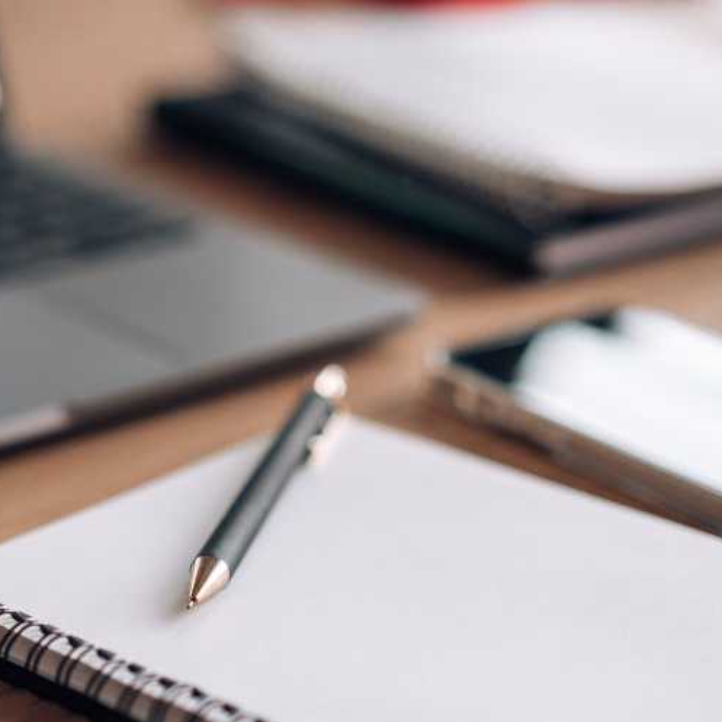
Q1. At what distance from the camera does the ballpoint pen appear?
[1] 59.2 centimeters
[2] 40.0 centimeters
[3] 87.7 centimeters
A1. 1

Q2. In terms of depth, which comes first from the camera: the dark notebook cover at <468, 201> or the point at <130, 603>?
[1] the point at <130, 603>
[2] the dark notebook cover at <468, 201>
A2. 1

Q3. Which is the more faraway one, the point at <32, 651> or the point at <244, 118>?
[1] the point at <32, 651>
[2] the point at <244, 118>
A3. 2

Q4. Using depth, how far is the ballpoint pen at <263, 487> from the dark notebook cover at <468, 201>?
[1] 10.5 centimeters
[2] 24.8 centimeters
[3] 16.1 centimeters
A4. 2

Q5. What's the camera depth reading for the point at <202, 578>?
[1] 25.1 centimeters
[2] 11.4 centimeters
[3] 55.2 centimeters
A5. 3

